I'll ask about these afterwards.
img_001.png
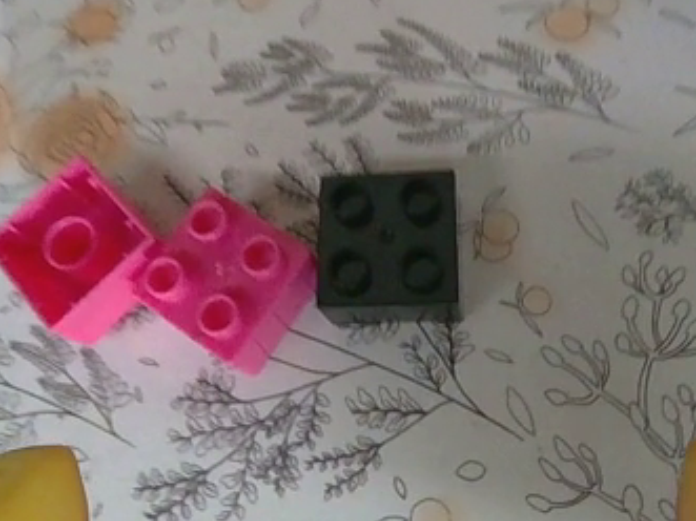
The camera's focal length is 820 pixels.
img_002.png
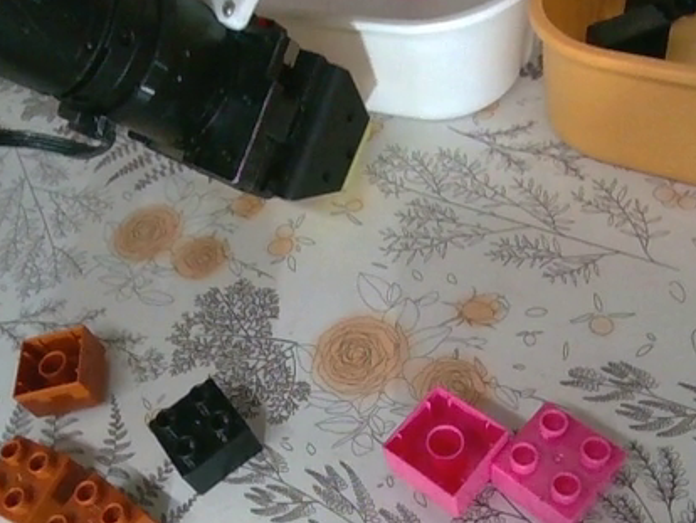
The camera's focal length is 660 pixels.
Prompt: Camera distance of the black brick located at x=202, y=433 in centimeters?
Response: roughly 25.4 cm

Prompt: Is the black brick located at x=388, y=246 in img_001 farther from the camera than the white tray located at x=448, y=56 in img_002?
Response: no

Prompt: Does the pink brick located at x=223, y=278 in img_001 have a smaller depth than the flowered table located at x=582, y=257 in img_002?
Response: yes

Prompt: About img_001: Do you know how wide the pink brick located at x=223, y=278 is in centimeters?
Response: roughly 3.5 cm

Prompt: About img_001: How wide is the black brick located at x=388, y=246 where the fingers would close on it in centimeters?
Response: roughly 3.1 cm

